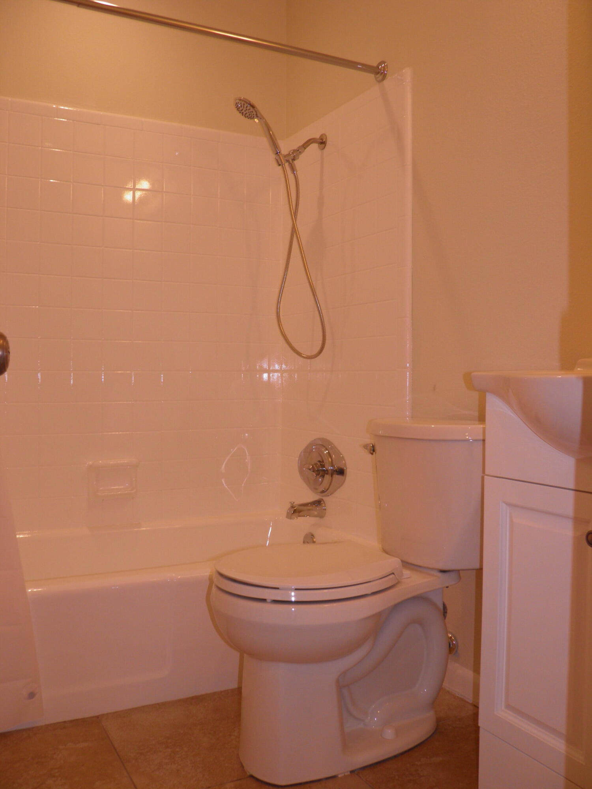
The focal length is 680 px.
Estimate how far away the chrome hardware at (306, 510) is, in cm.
246.0
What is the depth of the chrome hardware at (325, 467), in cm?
245.4
